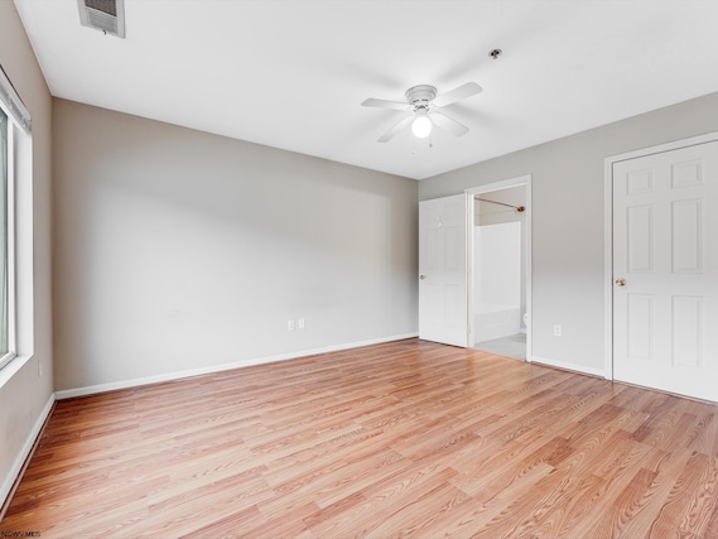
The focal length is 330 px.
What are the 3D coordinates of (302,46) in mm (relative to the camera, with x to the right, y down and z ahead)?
(-347, -1370, 2052)

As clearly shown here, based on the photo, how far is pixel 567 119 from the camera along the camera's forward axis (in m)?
3.01

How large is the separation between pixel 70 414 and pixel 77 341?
0.61 m

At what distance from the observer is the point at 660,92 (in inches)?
100

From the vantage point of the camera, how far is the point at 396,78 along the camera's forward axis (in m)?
2.38

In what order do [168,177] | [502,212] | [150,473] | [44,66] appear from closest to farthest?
[150,473] → [44,66] → [168,177] → [502,212]

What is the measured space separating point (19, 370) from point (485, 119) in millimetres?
3691

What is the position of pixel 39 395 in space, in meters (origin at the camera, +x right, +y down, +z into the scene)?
(-2.09, 0.83, 2.21)

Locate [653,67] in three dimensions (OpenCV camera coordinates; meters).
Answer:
(1.98, -1.36, 2.23)

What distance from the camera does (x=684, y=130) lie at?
2690 mm

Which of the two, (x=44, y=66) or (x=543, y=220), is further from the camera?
(x=543, y=220)

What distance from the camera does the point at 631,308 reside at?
9.76ft

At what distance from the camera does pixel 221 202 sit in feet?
11.2

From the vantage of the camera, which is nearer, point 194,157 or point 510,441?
point 510,441

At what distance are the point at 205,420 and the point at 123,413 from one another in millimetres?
656

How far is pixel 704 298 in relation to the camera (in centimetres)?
259

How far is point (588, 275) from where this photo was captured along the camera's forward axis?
326 centimetres

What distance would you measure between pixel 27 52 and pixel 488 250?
585cm

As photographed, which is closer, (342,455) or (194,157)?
(342,455)

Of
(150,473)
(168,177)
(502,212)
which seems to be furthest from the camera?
(502,212)

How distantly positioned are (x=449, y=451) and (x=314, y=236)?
278 centimetres

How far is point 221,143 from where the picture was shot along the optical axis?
11.2ft

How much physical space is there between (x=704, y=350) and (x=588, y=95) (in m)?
2.20
